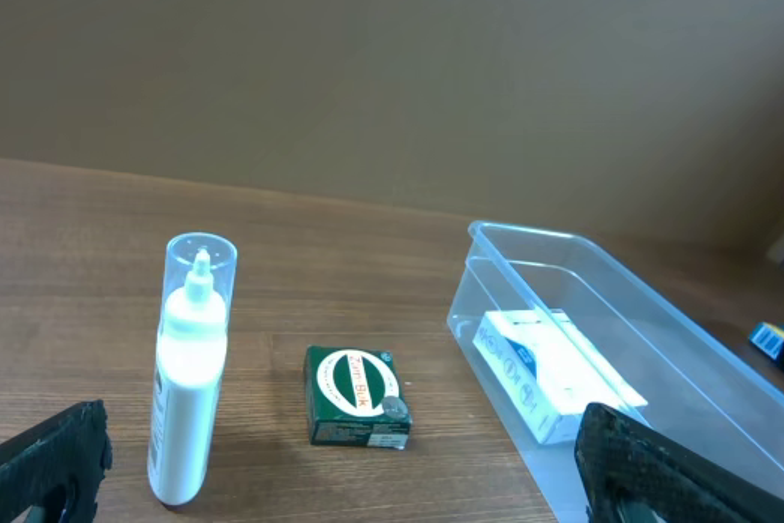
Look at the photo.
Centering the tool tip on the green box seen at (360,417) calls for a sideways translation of one centimetre to the right.
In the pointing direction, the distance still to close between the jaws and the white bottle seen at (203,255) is eleven centimetres.
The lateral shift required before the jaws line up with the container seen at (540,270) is eighteen centimetres to the right.
